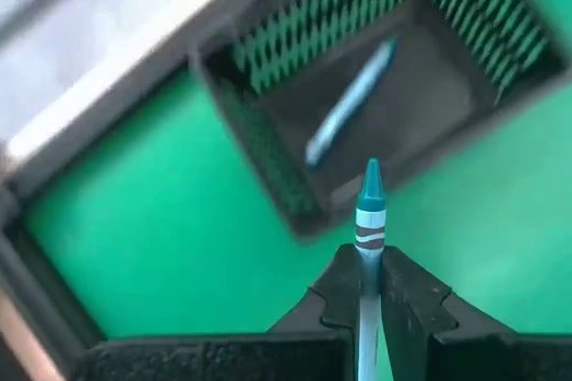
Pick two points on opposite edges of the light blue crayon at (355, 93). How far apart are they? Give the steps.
Actual span: about 9.2 cm
Endpoints: (305, 161), (394, 42)
Span in pixels = sqrt((394 - 305)^2 + (161 - 42)^2) = 149 px
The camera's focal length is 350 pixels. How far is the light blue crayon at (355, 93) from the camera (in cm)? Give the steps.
Depth = focal length * actual span / span in pixels = 350 * 9.2 / 149 = 21.6 cm
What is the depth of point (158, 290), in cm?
21.9
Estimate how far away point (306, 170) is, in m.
0.22
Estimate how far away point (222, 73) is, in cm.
18.6
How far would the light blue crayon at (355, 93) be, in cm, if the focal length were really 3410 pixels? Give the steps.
Depth = focal length * actual span / span in pixels = 3410 * 9.2 / 149 = 210.6 cm
